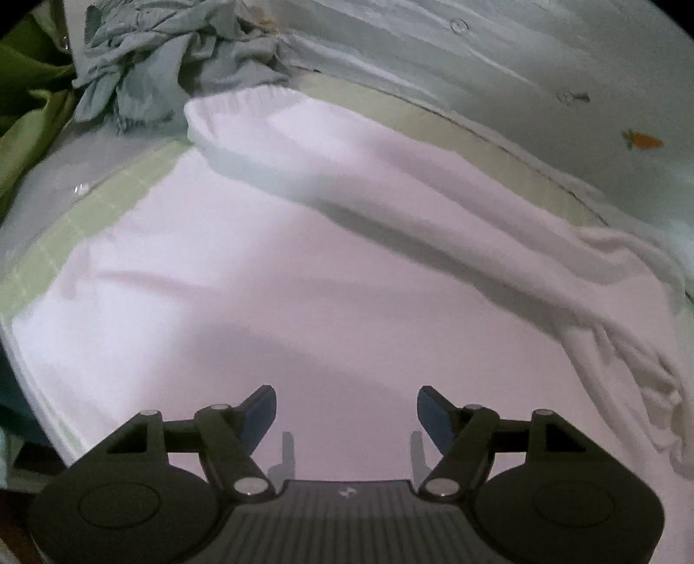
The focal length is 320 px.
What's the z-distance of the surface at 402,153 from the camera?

36.8 cm, roughly.

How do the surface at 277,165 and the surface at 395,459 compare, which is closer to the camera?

I'd say the surface at 395,459.

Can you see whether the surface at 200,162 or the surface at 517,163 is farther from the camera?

the surface at 517,163

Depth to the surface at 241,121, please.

The depth is 32.4 cm.

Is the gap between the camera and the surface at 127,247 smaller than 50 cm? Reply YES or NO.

YES.

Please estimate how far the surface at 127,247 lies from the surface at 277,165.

Straight line: 16.7 cm.

